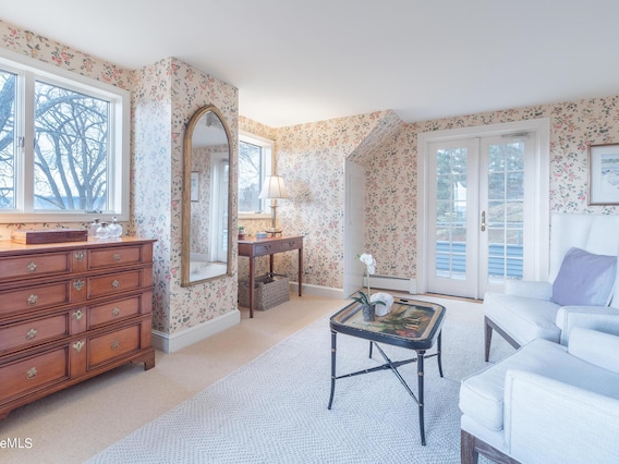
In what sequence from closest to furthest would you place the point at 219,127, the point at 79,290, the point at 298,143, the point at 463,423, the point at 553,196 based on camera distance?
the point at 463,423, the point at 79,290, the point at 219,127, the point at 553,196, the point at 298,143

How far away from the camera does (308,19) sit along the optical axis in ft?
6.80

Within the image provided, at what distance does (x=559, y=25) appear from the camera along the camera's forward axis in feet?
7.12

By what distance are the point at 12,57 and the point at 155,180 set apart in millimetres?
1128

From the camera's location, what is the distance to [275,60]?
103 inches

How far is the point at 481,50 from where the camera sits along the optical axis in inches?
98.2

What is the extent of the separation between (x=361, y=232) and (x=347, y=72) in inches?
94.6

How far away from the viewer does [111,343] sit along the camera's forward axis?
208 cm

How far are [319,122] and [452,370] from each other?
3261 millimetres

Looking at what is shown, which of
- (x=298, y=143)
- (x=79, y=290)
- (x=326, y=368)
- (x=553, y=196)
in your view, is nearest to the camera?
(x=79, y=290)

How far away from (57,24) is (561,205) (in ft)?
15.9

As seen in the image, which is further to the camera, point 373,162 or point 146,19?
point 373,162

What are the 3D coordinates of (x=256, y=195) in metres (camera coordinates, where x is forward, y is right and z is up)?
(4.50, -0.73, 0.50)

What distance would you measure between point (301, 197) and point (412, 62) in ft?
7.46

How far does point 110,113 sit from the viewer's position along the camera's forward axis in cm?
276

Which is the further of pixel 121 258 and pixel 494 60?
pixel 494 60

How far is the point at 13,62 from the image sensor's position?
2.11 metres

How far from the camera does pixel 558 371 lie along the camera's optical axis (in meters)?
1.41

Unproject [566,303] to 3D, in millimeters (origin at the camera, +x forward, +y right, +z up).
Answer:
(2197, 1653, -461)

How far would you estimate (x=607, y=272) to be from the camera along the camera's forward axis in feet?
6.67

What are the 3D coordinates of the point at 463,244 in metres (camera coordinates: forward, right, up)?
(4.36, 1.99, -0.16)

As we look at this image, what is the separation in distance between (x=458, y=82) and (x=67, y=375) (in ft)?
12.3

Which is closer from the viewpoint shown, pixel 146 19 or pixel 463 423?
pixel 463 423
